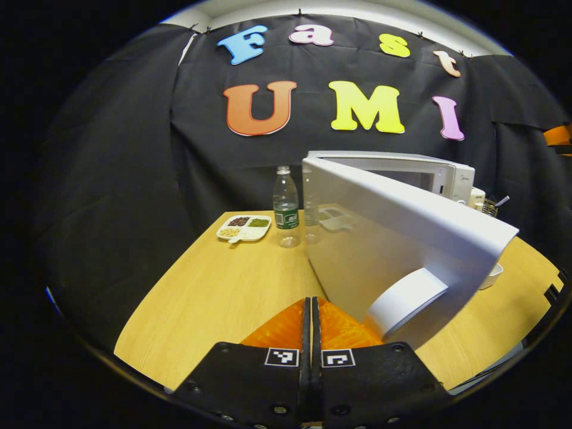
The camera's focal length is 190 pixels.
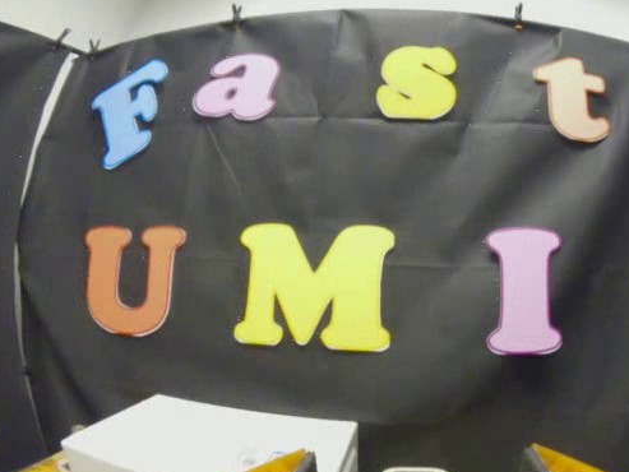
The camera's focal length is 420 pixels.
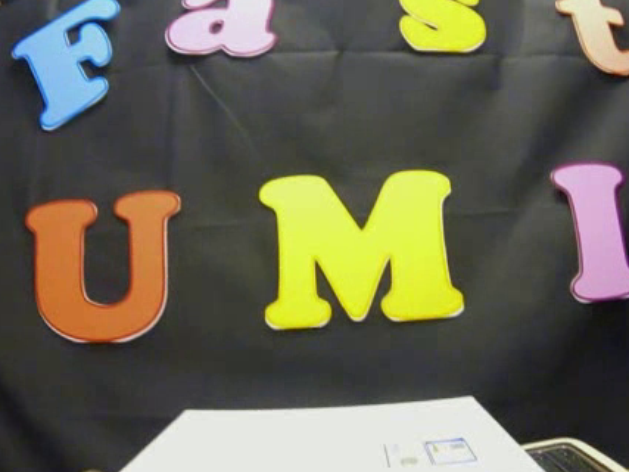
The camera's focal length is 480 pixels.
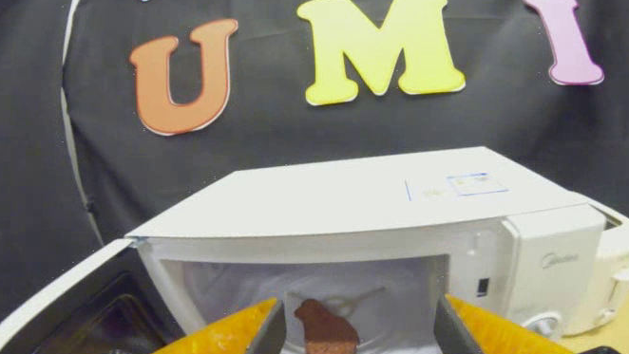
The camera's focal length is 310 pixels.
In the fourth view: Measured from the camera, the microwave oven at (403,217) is 227 mm away.
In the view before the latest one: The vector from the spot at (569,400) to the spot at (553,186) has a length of 457 mm.
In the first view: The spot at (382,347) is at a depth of 58 mm.
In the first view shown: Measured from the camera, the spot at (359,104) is 657 mm away.
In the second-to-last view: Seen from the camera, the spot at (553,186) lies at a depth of 809 mm.
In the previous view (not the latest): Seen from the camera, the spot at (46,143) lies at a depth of 816 mm.
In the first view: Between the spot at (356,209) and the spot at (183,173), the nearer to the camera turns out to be the spot at (356,209).
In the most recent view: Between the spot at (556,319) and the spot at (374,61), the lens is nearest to the spot at (556,319).
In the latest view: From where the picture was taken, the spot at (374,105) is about 655 mm away.
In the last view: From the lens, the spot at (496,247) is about 199 mm away.
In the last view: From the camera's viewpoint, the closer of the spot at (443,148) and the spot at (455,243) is the spot at (455,243).
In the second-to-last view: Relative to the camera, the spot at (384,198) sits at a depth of 828 mm.
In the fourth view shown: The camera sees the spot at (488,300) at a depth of 214 mm.
